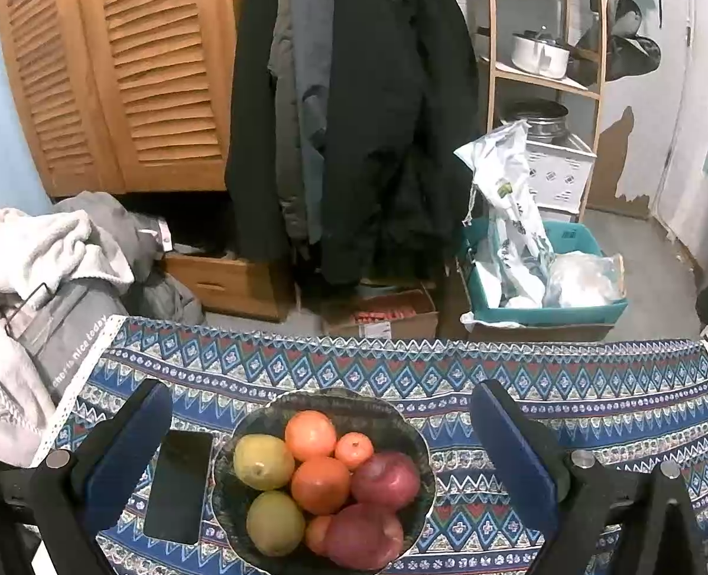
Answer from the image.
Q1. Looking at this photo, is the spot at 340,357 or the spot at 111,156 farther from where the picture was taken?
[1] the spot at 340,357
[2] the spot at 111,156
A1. [2]

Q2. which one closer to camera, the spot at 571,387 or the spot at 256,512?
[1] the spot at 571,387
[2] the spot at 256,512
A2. [2]

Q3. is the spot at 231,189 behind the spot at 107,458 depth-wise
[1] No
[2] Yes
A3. [2]

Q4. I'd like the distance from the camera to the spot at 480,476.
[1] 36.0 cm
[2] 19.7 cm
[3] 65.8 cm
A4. [1]

